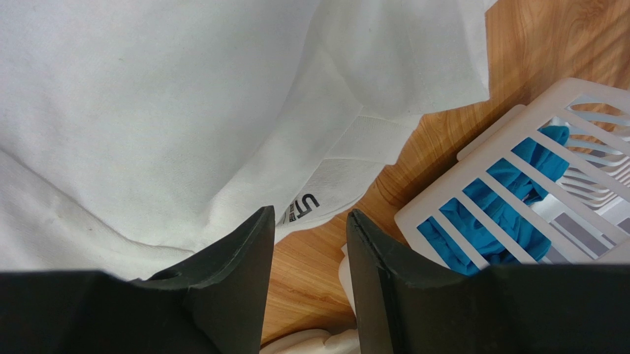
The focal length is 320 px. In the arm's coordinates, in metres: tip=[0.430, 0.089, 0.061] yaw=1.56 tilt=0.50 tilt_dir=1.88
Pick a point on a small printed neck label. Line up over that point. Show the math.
Small printed neck label: pixel (307, 205)
Going straight down, the gripper lands at: (278, 166)
Offset right in the picture ≈ 0.010 m
Offset up in the picture ≈ -0.026 m
Picture right, in the arm's axes = (cos(yaw), sin(yaw)) = (cos(1.56), sin(1.56)) = (0.011, 1.000)
Picture up, in the arm's axes = (-sin(yaw), cos(yaw)) = (-1.000, 0.011)
Move = offset right · picture right + offset up · picture up = 0.010 · (0.011, 1.000) + (-0.026) · (-1.000, 0.011) = (0.026, 0.010) m
Goal = tip + move = (0.430, 0.089) + (0.026, 0.010) = (0.456, 0.099) m
Length of the move = √(0.026² + 0.010²) = 0.028 m
Already lined up (within 0.02 m)? 0.028 ≥ 0.02, so no
